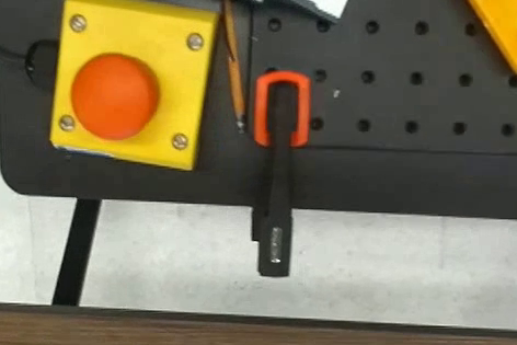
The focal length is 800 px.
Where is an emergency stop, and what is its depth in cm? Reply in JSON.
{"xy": [117, 98], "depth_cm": 35.3}
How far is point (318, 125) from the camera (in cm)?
43.6
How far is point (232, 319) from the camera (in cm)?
50.1
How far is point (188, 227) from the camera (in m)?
1.21
